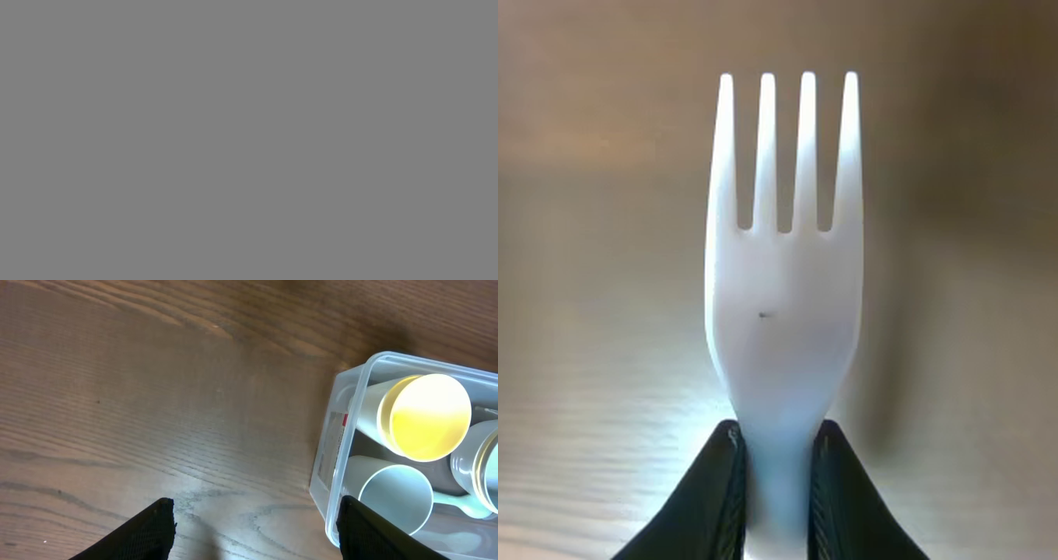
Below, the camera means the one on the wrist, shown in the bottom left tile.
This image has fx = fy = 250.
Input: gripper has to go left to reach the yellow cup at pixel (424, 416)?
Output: no
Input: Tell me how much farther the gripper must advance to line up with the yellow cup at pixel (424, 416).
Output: Still 14.1 cm.
